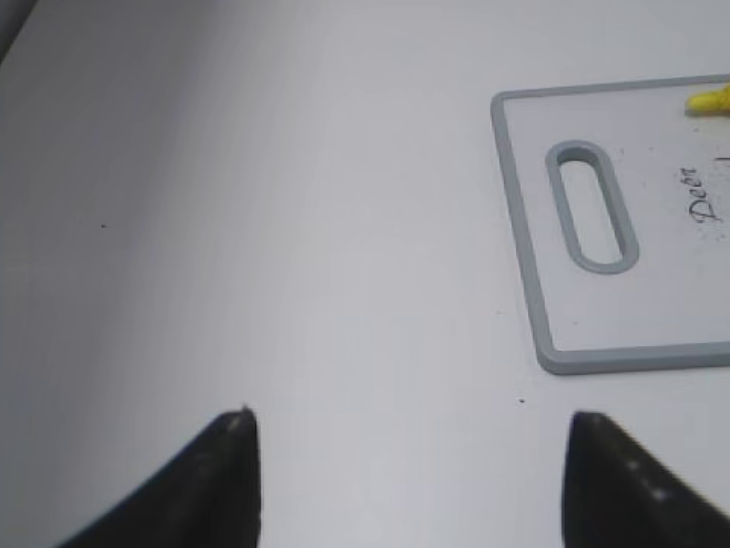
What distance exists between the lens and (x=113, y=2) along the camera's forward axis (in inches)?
26.23

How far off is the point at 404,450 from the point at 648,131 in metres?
0.275

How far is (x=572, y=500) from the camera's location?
118mm

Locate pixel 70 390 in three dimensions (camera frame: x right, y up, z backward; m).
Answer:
(-0.158, -0.063, -0.412)

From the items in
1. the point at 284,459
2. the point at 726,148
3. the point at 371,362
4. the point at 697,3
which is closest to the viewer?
the point at 284,459

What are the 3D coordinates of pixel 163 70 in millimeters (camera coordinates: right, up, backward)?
(-158, 160, -595)

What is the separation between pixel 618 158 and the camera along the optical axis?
0.474 meters

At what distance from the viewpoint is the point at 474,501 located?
34.9 centimetres

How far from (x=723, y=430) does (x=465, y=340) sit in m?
0.134

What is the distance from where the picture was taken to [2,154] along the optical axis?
0.546 m

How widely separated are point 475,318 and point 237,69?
0.982 feet

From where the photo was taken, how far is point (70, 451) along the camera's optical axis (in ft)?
1.274

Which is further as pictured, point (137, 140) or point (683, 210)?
point (137, 140)

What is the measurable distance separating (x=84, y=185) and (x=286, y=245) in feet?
0.513

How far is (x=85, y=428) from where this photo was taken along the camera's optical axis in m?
0.396

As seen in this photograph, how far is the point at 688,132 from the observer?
0.483 meters

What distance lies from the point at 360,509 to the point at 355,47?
37.4 cm

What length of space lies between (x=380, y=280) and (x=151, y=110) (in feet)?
0.800

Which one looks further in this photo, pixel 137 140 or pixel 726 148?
pixel 137 140

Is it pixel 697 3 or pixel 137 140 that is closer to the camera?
pixel 137 140

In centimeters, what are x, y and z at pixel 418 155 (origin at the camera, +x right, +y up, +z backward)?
(3.6, 8.0, -50.3)

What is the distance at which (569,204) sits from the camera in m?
0.457

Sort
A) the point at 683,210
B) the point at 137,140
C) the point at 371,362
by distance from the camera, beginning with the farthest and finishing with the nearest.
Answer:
the point at 137,140
the point at 683,210
the point at 371,362
